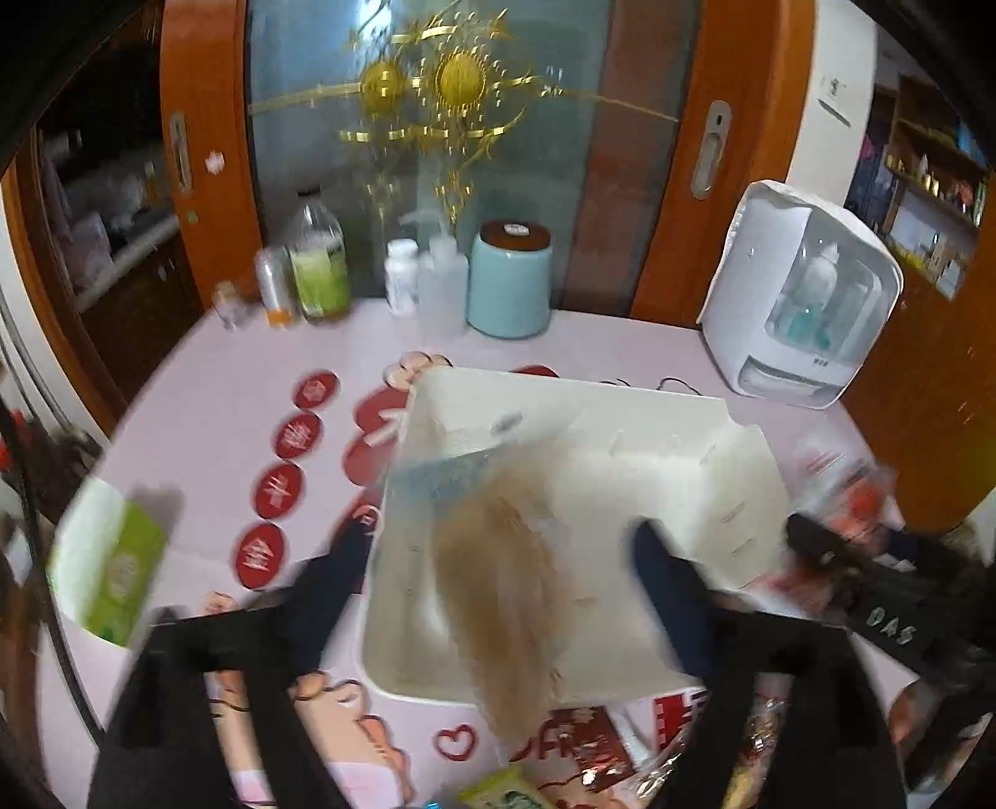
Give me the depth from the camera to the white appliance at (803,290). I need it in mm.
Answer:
Roughly 349 mm from the viewpoint.
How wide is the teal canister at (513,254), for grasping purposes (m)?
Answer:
Around 0.099 m across.
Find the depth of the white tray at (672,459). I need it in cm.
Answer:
That's 37.0 cm.
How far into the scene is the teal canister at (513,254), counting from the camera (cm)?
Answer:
Depth: 40.6 cm.
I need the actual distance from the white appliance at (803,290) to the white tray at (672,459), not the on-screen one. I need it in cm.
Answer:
Approximately 29.4 cm.
